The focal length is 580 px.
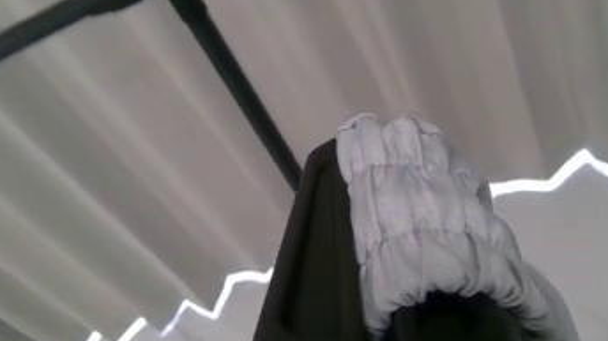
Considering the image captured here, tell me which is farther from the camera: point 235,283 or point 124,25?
point 235,283

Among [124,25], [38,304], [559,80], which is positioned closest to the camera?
[124,25]

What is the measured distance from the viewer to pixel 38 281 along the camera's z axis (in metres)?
1.58

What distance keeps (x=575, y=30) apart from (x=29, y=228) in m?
1.39

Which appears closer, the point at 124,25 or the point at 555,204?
the point at 124,25

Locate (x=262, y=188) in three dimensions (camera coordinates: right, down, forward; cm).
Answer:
(-9.9, 4.6, 145.2)

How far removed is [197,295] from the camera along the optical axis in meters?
1.68

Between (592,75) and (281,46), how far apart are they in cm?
72.2

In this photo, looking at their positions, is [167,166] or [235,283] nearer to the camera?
[167,166]

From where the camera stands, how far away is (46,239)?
1.49m

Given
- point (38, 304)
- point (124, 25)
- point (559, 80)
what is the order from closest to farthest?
point (124, 25) → point (559, 80) → point (38, 304)

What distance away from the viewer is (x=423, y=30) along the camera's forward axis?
122.5 centimetres

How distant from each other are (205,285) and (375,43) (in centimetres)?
88.6

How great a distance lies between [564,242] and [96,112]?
1.16m

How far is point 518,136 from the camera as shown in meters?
1.43

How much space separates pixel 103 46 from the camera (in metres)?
1.18

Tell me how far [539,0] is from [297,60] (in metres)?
0.53

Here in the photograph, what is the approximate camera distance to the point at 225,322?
1691 millimetres

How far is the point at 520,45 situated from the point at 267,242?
819 millimetres

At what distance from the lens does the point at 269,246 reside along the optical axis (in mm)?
1580

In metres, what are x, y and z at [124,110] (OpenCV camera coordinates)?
(-0.397, -0.134, 1.283)

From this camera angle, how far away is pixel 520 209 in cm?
150.8

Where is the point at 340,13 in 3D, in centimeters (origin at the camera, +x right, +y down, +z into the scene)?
(8.0, -32.6, 118.2)
